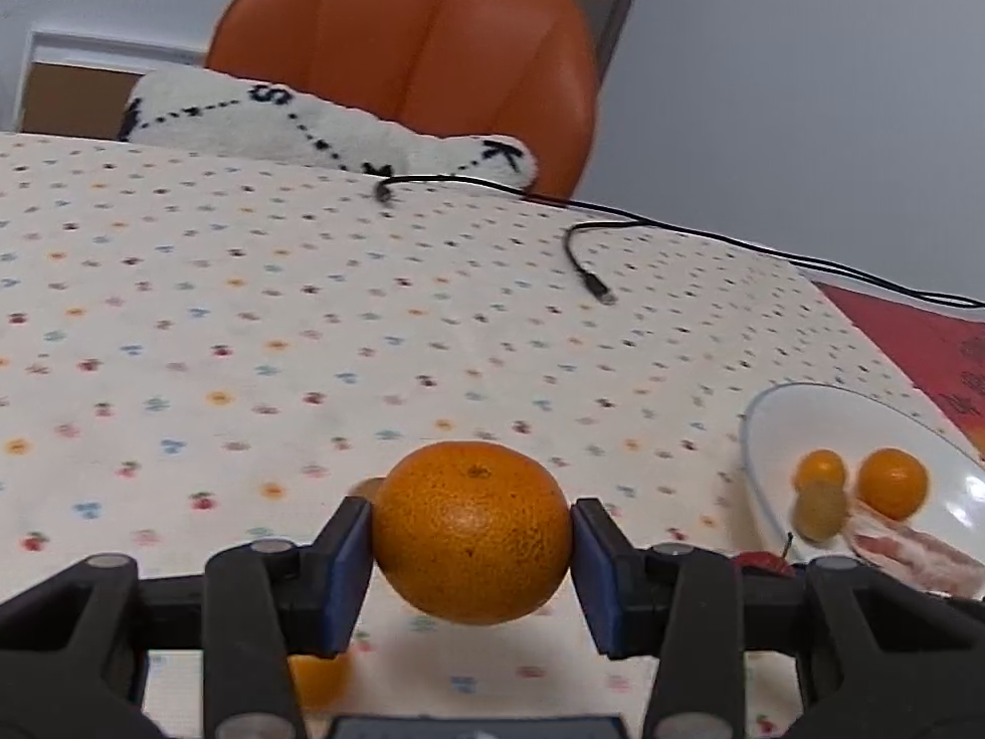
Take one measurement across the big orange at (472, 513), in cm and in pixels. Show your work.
True size ≈ 3.6 cm
Opposite edges: (472, 441), (472, 623)
Size in pixels = 623 - 441 = 182 px
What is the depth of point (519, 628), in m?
0.22
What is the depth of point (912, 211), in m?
1.02
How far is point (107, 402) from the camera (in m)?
0.24
